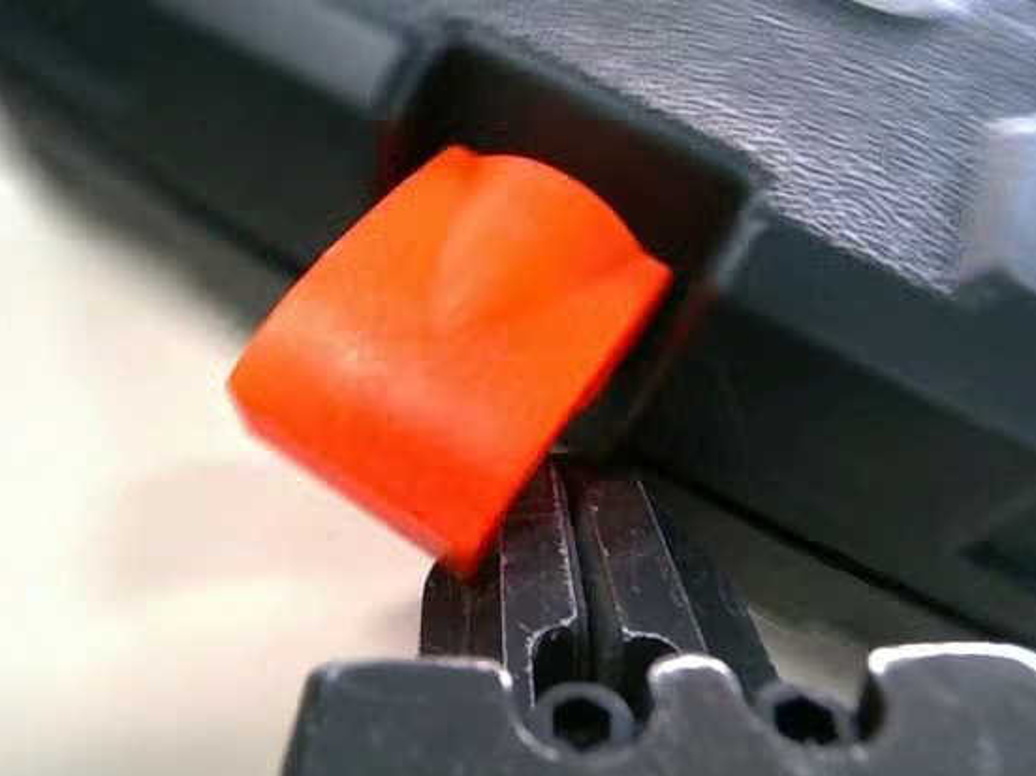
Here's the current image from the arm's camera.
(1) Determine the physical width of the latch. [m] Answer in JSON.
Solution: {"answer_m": 0.029}
